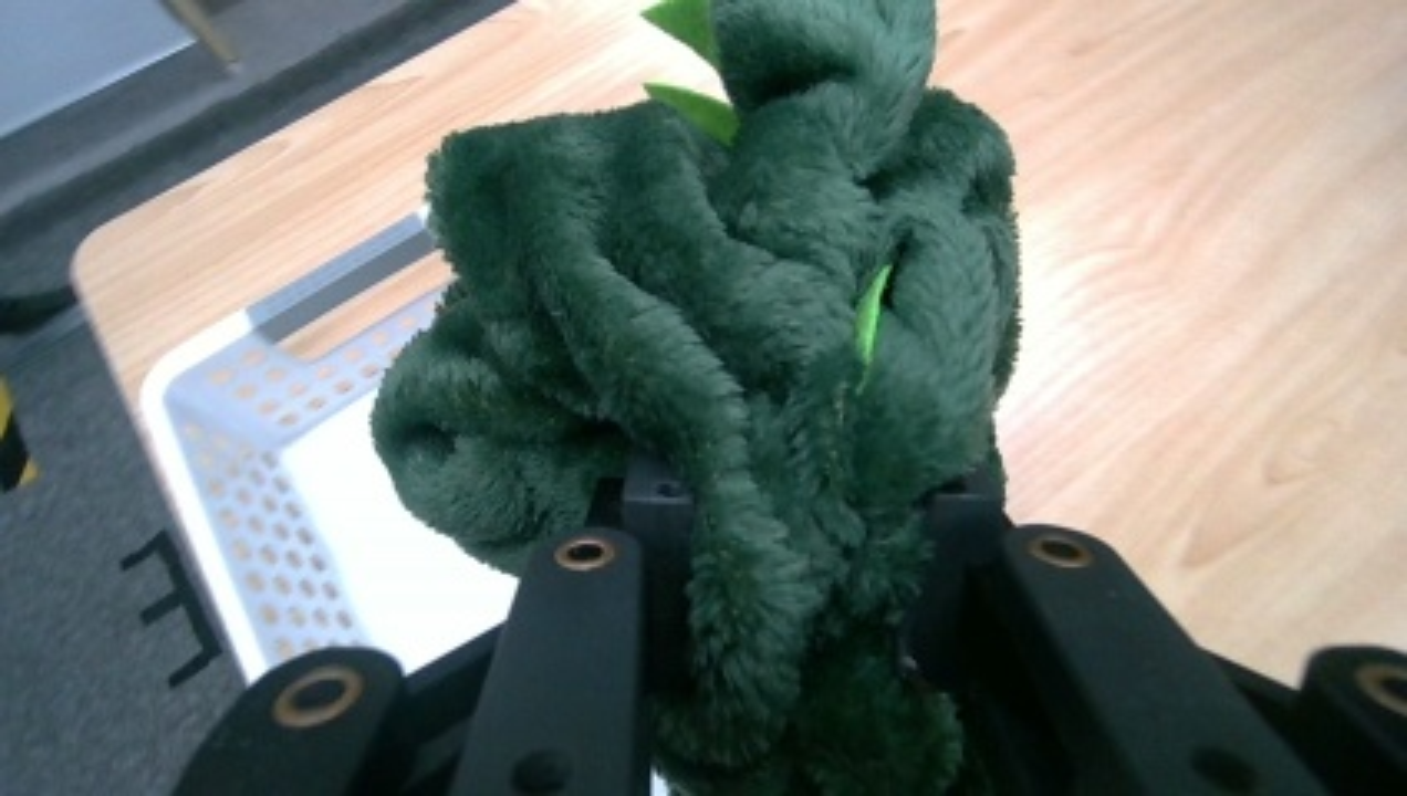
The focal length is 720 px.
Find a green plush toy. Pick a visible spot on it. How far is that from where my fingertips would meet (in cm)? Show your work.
Where the fingertips would meet: at (765, 445), depth ≈ 11.4 cm
Green plush toy: at (731, 306), depth ≈ 7.4 cm
Forward = object depth − fingertip depth = 7.4 − 11.4 = -4.0 cm
Right of the fingertips ≈ -0.7 cm
Down from the fingertips ≈ -1.7 cm
Distance = √(forward² + right² + down²) = √((-4.0)² + (-0.7)² + (-1.7)²) = 4.4 cm
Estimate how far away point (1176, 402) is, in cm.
32.8
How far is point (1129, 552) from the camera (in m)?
0.305
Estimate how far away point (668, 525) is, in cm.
7.8
